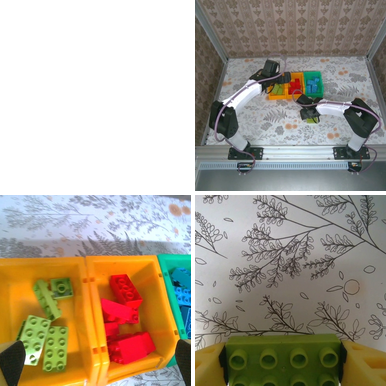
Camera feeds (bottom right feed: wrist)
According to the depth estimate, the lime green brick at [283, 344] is 83 millimeters from the camera.
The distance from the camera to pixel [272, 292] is 88 millimeters.
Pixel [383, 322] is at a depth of 97 millimeters.
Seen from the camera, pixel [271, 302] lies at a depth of 89 millimeters.
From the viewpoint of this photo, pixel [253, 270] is 85 millimeters away.
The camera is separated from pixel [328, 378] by 84 millimeters.
